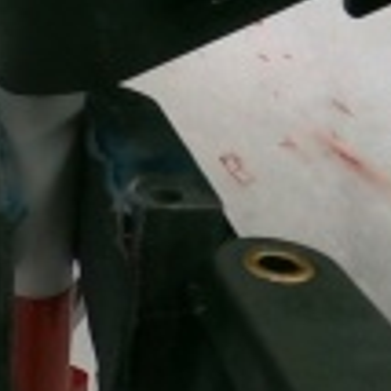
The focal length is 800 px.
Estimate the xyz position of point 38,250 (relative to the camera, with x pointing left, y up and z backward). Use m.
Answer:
(0.018, -0.006, -0.091)

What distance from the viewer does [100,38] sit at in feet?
0.25

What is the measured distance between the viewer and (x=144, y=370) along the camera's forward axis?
3.06 inches

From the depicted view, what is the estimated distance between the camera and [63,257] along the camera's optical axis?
0.09 meters

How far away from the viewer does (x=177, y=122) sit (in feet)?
0.93

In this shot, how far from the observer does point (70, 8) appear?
72 mm

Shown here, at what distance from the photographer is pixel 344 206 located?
0.28m

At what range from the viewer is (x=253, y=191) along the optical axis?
26.6 centimetres

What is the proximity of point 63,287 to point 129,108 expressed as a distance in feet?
0.08

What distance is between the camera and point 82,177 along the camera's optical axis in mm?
88

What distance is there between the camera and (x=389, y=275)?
10.06 inches

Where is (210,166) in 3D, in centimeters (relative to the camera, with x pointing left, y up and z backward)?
(-0.3, 1.0, -26.9)

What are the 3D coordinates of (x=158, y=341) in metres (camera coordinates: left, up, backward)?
(0.004, -0.014, -0.077)
